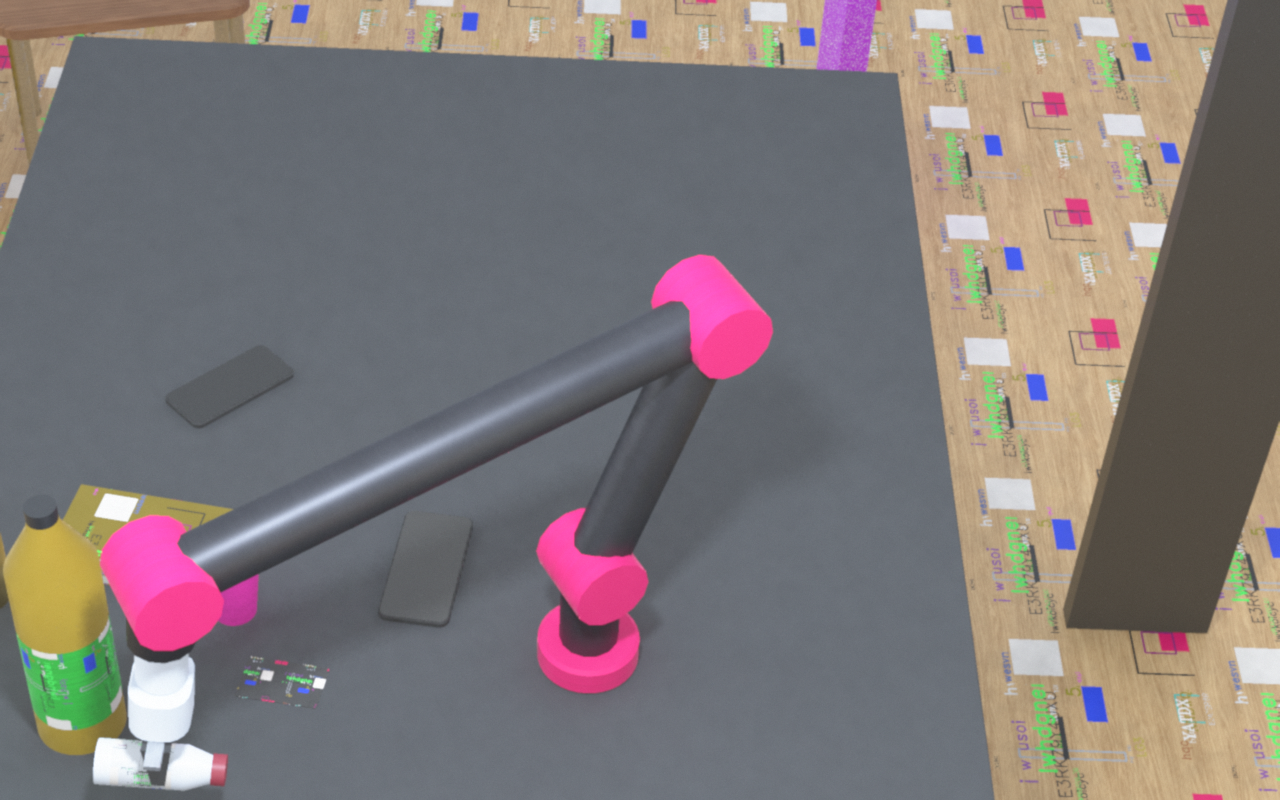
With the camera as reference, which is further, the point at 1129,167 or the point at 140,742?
the point at 1129,167

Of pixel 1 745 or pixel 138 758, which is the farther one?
pixel 1 745

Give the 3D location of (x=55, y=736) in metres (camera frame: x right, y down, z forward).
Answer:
(-0.578, 0.333, 2.178)

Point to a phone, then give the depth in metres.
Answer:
[229,386], 2.581 metres

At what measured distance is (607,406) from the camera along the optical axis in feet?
8.53

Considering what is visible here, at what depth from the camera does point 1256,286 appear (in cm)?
301.5

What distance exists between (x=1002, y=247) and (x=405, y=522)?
2.06 m

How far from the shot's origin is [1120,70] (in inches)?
183.58

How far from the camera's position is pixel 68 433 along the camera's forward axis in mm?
2523

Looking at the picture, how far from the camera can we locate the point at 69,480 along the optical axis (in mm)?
2469

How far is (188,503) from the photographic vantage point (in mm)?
2430

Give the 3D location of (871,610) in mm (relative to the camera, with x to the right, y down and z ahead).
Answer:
(251, 228, 2385)

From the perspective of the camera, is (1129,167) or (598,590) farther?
(1129,167)

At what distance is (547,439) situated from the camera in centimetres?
255.4

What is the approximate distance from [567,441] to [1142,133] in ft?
7.61

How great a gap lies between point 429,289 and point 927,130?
1.97 meters

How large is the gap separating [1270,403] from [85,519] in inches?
66.77

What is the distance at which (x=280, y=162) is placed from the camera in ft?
9.55
